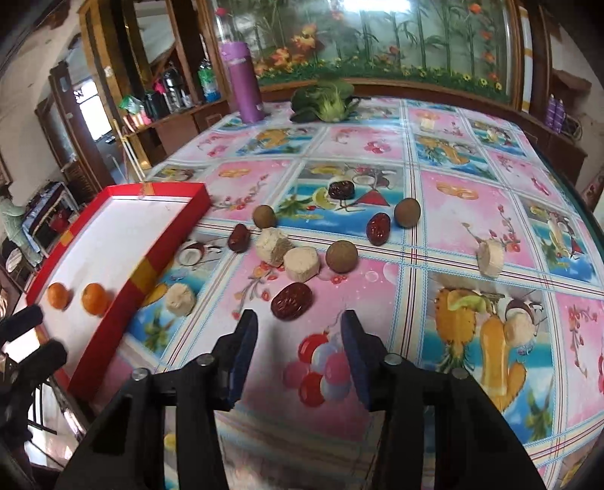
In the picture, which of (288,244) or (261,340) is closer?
(261,340)

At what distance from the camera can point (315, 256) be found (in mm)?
163

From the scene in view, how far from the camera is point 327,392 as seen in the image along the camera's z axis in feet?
0.37

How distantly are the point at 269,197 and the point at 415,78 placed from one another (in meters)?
1.26

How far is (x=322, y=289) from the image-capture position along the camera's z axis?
0.16 m

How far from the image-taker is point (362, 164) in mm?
267

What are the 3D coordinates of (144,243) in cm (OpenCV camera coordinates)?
(-17.8, -1.3, 22.6)

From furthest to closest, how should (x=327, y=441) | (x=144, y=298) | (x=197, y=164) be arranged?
(x=197, y=164) > (x=144, y=298) > (x=327, y=441)

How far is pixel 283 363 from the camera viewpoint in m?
0.13

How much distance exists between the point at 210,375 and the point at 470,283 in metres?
0.18

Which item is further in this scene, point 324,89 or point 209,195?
point 324,89

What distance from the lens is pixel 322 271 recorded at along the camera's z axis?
171mm

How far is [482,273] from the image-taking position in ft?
0.47

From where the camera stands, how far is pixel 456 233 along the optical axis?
0.17 meters

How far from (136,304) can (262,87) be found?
1.42 m

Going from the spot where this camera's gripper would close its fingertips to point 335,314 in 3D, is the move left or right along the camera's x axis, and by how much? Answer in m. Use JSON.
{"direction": "right", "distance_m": 0.023}

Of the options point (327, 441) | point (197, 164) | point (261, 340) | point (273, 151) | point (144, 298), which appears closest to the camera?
point (327, 441)

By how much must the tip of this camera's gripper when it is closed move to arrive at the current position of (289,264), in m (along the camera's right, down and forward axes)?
(-0.008, -0.030, 0.034)

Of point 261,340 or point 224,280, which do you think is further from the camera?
point 224,280

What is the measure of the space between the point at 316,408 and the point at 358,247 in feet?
0.40

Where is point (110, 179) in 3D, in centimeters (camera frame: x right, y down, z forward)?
(-296.7, -118.1, 262.3)

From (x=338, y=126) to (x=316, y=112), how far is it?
0.194 ft

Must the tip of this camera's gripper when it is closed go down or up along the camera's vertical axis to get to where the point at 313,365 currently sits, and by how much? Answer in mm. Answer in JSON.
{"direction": "down", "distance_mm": 29}

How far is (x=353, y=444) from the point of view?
8.9cm

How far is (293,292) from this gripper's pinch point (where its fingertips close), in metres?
0.02

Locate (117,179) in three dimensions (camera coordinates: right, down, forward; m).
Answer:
(-2.983, -1.236, 2.797)

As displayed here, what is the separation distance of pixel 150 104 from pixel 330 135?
1.65 meters
